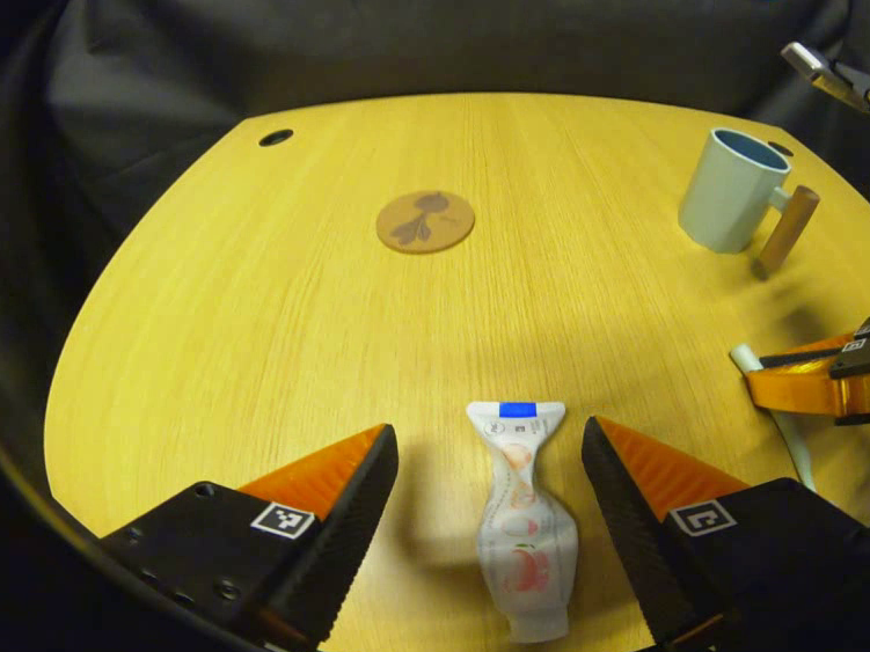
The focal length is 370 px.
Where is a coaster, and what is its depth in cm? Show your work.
Position in the image: (425, 222)
Opposite edges: (377, 222), (474, 222)
Size in pixels = 474 - 377 = 97 px
Real size ~ 7.7 cm
Depth = focal length * real size / size in pixels = 370 * 7.7 / 97 = 29.4 cm
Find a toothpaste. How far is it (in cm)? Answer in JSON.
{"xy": [524, 522], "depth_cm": 12.1}
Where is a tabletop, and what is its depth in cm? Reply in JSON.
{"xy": [561, 200], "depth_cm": 30.9}
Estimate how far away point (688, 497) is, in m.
0.08
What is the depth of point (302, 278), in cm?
23.9
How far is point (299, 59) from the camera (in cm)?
43.3
